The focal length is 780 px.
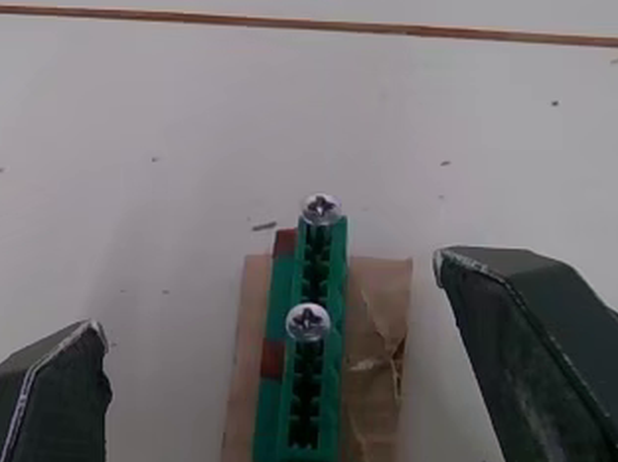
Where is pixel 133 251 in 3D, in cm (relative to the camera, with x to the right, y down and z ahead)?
(-3.2, 0.4, 13.7)

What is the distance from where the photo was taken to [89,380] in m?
0.090

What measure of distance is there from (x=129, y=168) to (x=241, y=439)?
0.205ft

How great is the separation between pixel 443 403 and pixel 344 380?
0.050ft

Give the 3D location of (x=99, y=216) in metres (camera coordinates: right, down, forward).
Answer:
(-0.039, -0.003, 0.142)

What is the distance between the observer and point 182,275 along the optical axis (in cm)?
13.4

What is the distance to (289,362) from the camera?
0.340ft

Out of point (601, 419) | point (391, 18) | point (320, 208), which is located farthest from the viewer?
point (391, 18)

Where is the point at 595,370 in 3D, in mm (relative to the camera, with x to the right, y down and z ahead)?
(24, 12, 70)

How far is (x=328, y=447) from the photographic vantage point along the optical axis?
99 mm

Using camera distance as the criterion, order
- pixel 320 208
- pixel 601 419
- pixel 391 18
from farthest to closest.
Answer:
pixel 391 18
pixel 320 208
pixel 601 419

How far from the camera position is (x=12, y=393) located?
7.3cm

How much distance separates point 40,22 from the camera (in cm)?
17.7

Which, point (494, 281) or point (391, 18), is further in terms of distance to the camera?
point (391, 18)

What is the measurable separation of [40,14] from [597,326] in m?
0.150

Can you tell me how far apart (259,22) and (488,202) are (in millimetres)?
66

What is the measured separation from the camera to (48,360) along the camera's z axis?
0.080 metres

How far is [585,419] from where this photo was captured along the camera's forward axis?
0.069 metres

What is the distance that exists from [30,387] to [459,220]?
83 millimetres

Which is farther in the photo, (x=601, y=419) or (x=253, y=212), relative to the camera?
(x=253, y=212)

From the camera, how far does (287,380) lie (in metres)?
0.103

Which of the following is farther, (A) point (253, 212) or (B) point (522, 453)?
(A) point (253, 212)
